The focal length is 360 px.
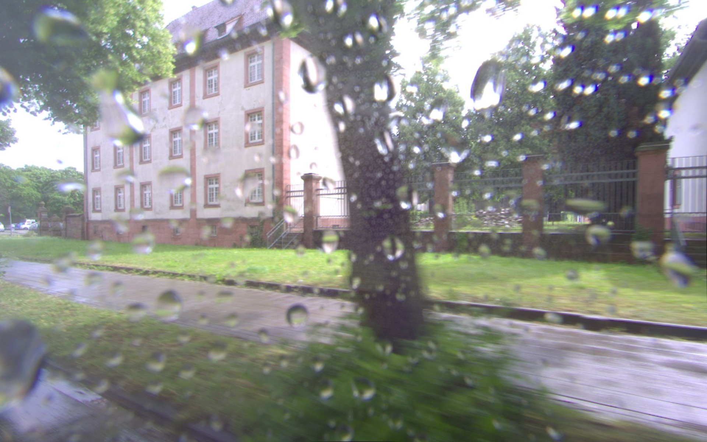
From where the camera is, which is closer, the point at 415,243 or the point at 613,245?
the point at 415,243

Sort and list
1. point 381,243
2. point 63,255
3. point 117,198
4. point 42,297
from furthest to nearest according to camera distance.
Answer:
1. point 117,198
2. point 63,255
3. point 42,297
4. point 381,243

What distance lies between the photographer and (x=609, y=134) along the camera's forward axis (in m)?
11.8

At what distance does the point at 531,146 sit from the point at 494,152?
2.68 metres

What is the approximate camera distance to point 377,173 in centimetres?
244

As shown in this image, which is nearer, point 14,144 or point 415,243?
point 415,243

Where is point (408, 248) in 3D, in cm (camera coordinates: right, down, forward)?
(36, 13, 240)

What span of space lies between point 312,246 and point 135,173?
1772cm

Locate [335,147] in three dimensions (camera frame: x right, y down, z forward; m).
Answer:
(-0.13, -0.56, 2.61)

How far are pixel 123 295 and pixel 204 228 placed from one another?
16.5m

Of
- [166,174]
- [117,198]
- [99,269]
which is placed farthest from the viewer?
[117,198]

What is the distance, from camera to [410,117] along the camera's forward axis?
2.43 meters

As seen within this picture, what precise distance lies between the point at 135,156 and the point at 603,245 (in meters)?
29.8

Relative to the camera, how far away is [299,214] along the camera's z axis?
2069 centimetres

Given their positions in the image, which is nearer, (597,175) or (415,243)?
(415,243)

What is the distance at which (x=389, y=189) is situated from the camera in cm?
242

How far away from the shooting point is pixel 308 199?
61.1 ft

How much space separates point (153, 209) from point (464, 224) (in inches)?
863

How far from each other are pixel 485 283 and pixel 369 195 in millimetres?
5370

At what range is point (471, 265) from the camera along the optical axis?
1025 centimetres

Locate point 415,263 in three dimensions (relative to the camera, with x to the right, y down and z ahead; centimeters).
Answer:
(42, 24, 246)

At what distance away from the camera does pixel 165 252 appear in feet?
50.1

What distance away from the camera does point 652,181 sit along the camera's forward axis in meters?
11.3
